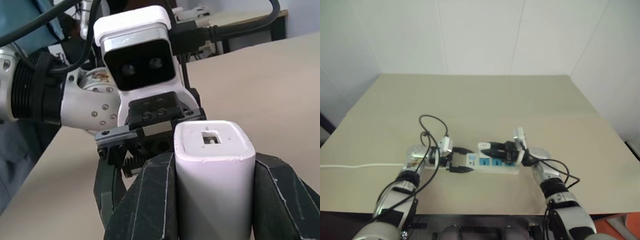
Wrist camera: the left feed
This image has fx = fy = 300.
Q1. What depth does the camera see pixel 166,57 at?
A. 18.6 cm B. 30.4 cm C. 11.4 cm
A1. A

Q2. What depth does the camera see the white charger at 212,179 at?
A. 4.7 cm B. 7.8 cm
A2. B

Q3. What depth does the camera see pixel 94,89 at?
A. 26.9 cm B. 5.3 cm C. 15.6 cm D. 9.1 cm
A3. A

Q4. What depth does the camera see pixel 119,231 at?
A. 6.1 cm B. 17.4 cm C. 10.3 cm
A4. A

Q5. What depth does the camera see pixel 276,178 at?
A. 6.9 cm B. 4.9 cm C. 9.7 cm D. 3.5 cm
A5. A

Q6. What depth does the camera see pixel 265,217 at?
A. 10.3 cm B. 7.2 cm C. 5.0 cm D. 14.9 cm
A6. B

